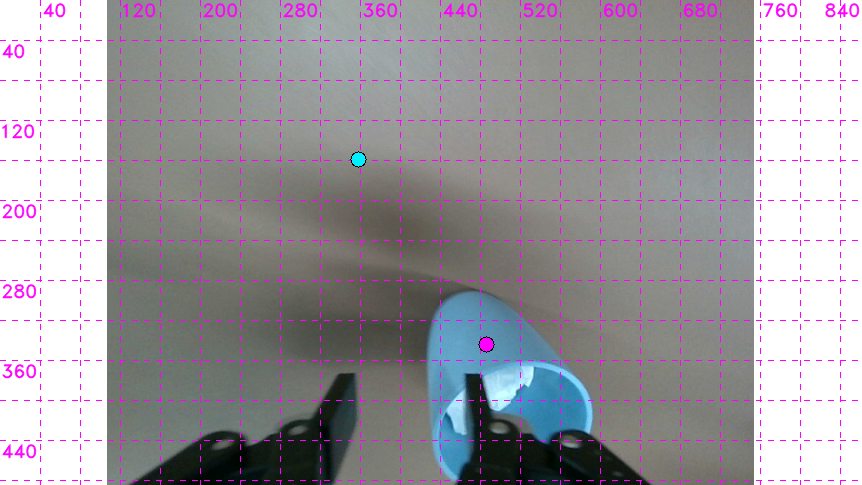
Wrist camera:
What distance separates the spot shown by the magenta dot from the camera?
Somewhere near 8.0 inches.

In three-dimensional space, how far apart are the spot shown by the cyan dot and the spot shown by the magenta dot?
Roughly 5.3 inches in a straight line.

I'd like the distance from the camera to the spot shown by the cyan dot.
That's 9.6 inches.

